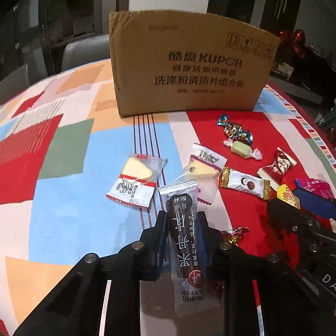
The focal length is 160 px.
Compare the depth of the cardboard box at (191, 67) and the long dark snack bar at (183, 227). Which is farther?
A. the long dark snack bar
B. the cardboard box
Answer:
B
Assess if the point at (101, 115) is at a larger distance from the camera than the point at (287, 80).
A. Yes
B. No
Answer:
B
Given 5 inches, is the point at (138, 151) nearer the camera than that?
A. Yes
B. No
Answer:
B
Taking the point at (258, 238) as the reference, how far behind it is the point at (282, 153) in depth?
A. 2 inches
B. 1 inch
Answer:
A
